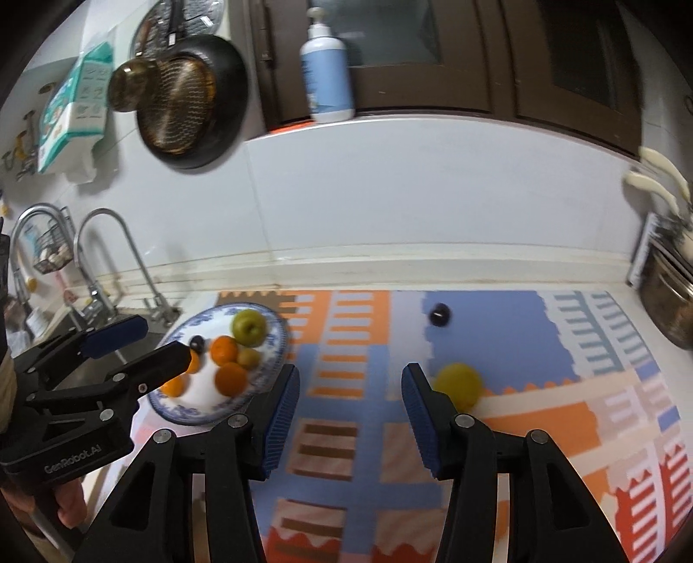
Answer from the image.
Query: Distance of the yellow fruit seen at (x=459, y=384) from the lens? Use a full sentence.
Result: From the lens, the yellow fruit seen at (x=459, y=384) is about 21.2 cm away.
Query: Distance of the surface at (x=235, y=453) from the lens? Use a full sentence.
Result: From the lens, the surface at (x=235, y=453) is about 6.0 cm away.
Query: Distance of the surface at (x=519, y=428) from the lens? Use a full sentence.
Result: From the lens, the surface at (x=519, y=428) is about 20.0 cm away.
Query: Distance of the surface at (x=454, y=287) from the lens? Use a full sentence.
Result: From the lens, the surface at (x=454, y=287) is about 38.7 cm away.
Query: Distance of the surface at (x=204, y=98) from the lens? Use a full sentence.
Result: From the lens, the surface at (x=204, y=98) is about 23.7 cm away.
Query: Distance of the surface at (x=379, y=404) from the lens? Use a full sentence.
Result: From the lens, the surface at (x=379, y=404) is about 25.4 cm away.
